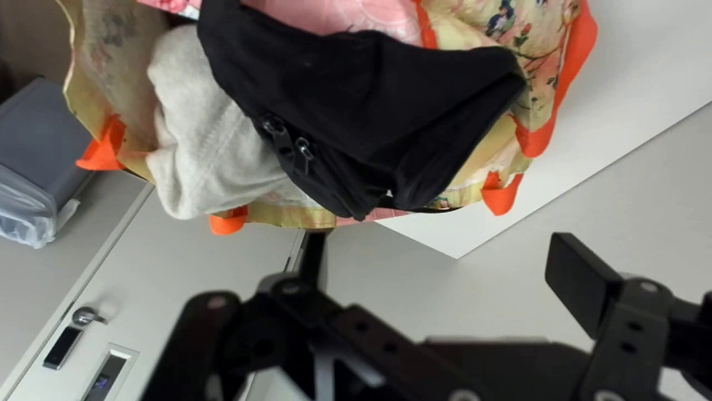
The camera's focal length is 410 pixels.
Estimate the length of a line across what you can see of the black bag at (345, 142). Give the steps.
True size ≈ 12.1 cm
Opposite edges: (333, 213), (365, 30)
Size in the image = √((365 - 333)² + (213 - 30)²) = 186 px
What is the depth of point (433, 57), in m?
0.231
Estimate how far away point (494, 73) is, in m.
0.242
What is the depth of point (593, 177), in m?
0.716
